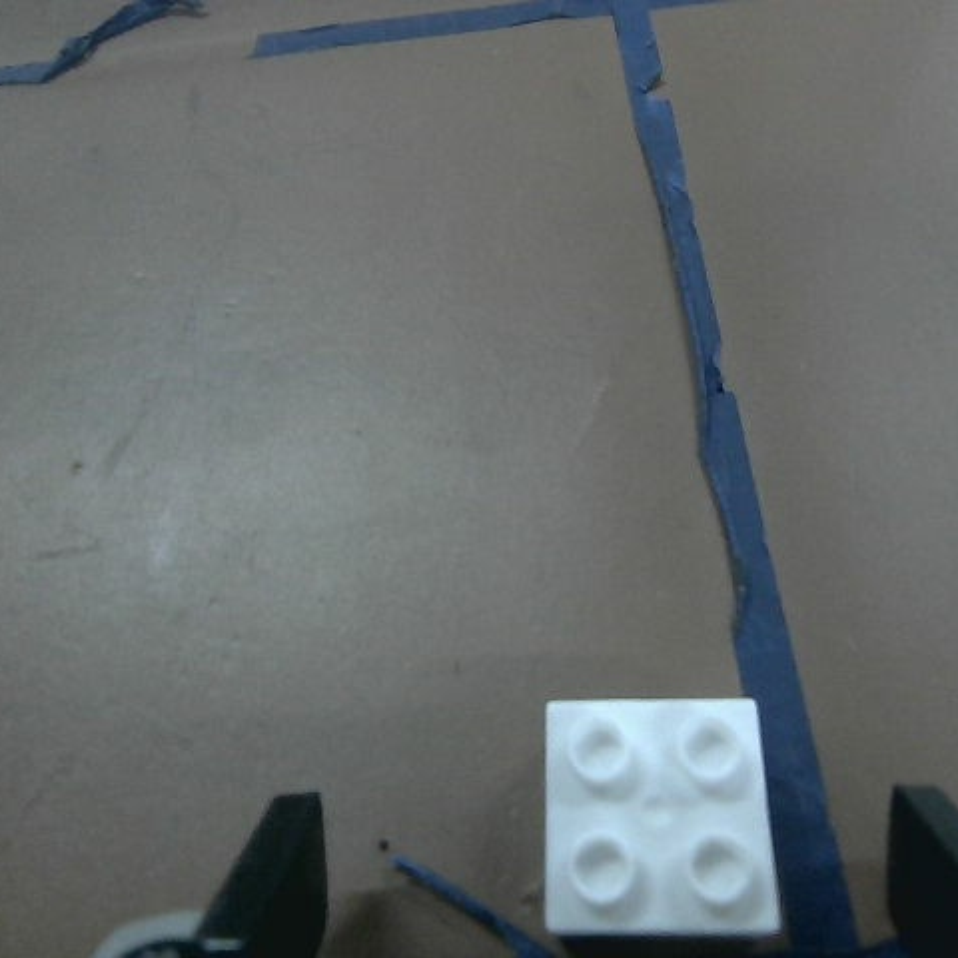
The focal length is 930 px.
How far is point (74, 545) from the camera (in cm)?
18.7
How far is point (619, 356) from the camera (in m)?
0.199
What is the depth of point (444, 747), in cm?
16.1
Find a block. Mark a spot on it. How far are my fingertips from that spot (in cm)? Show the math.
Where the fingertips would meet: at (601, 813), depth ≈ 16.0 cm
Block: at (659, 843), depth ≈ 12.9 cm
Ahead = object depth - fingertip depth = 12.9 - 16.0 = -3.1 cm
Right of the fingertips ≈ 0.6 cm
Down from the fingertips ≈ -0.7 cm
Straight-line distance = √(ahead² + right² + down²) = √((-3.1)² + 0.6² + (-0.7)²) = 3.2 cm
